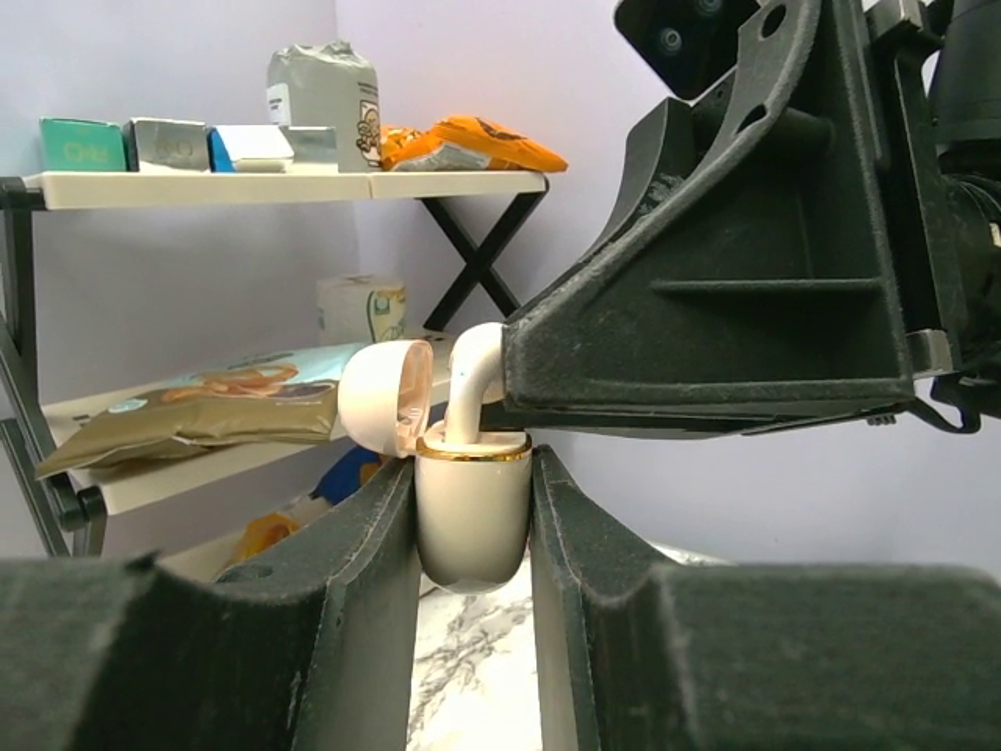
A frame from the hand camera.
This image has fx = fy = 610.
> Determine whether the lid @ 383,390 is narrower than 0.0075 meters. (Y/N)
N.
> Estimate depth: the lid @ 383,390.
0.117 meters.
